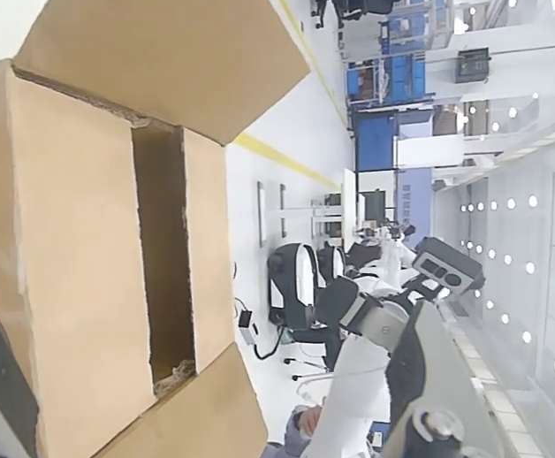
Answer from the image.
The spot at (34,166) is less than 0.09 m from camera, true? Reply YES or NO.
NO

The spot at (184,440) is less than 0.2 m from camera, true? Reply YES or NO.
NO

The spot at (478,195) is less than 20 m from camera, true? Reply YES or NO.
YES

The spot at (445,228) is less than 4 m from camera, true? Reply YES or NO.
NO

